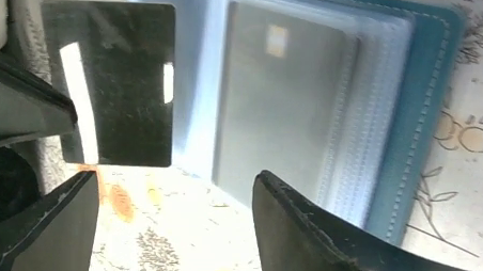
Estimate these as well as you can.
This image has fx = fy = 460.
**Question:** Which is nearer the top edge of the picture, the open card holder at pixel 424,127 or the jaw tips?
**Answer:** the open card holder at pixel 424,127

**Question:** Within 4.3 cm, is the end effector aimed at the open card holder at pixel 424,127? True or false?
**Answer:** false

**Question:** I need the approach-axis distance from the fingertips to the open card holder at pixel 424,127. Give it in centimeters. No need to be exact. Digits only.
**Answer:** 1

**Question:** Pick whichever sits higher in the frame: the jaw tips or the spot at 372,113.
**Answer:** the spot at 372,113

